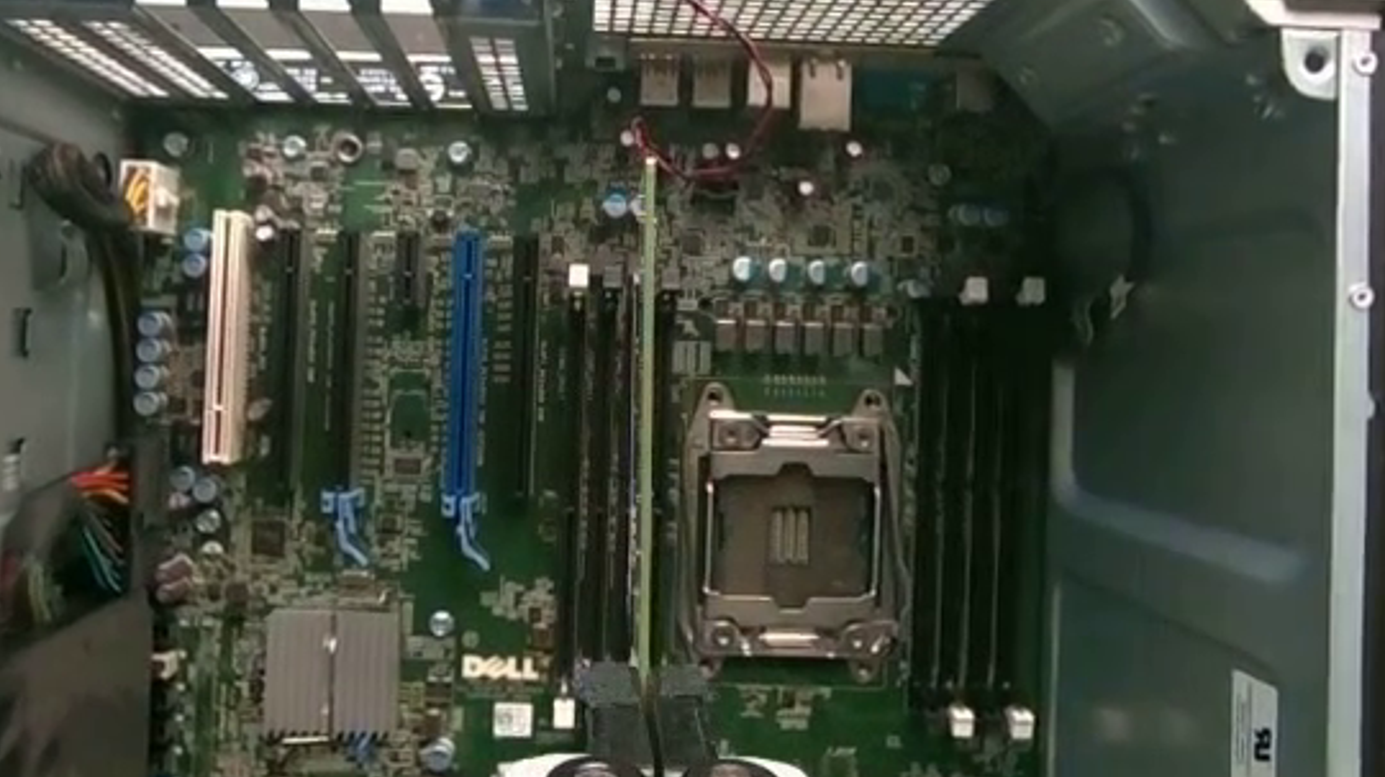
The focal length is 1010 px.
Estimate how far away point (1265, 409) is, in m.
0.241
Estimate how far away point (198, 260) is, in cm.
34.7
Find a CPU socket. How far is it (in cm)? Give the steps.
Pixel: (791, 501)
Edges: (790, 658), (796, 417)
Size in the image = √((796 − 790)² + (658 − 417)²) = 241 px
Actual size ≈ 8.3 cm
Depth = focal length × actual size / size in the image = 1010 × 8.3 / 241 = 34.8 cm
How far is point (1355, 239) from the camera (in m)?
0.212
